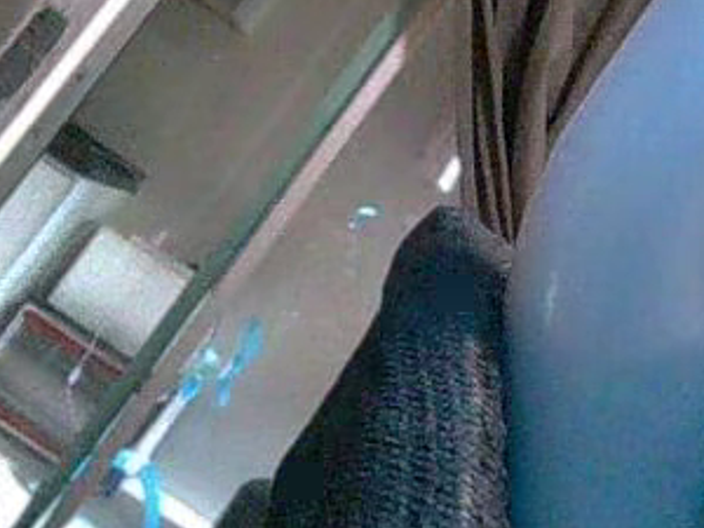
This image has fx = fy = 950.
Operator: For this image, determine the depth of the point at (646, 294).
Robot: Its depth is about 6.7 centimeters.
Operator: For this image, determine the depth of the point at (524, 451).
Robot: Its depth is about 7.4 centimeters.
Operator: For this image, determine the depth of the point at (620, 287).
Robot: Its depth is about 6.8 centimeters.
Operator: For this image, determine the depth of the point at (618, 515).
Robot: Its depth is about 7.1 centimeters.
Operator: For this image, determine the depth of the point at (515, 266).
Robot: Its depth is about 7.6 centimeters.
Operator: For this image, determine the depth of the point at (538, 470).
Robot: Its depth is about 7.3 centimeters.
